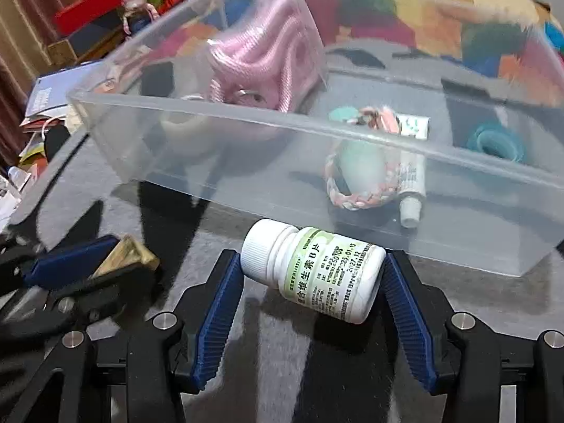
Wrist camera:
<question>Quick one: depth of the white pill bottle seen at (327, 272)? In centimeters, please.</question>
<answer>10.0 cm.</answer>
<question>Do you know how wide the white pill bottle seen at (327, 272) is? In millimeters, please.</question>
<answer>27 mm.</answer>
